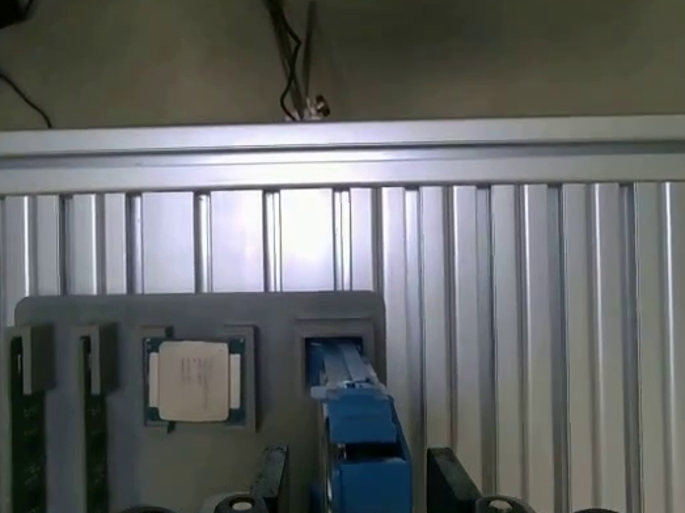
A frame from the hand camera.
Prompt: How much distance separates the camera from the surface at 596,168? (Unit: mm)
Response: 296

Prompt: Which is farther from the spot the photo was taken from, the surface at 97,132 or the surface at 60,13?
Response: surface at 60,13

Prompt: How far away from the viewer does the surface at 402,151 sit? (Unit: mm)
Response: 295

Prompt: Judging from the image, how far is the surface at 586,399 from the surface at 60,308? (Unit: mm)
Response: 297

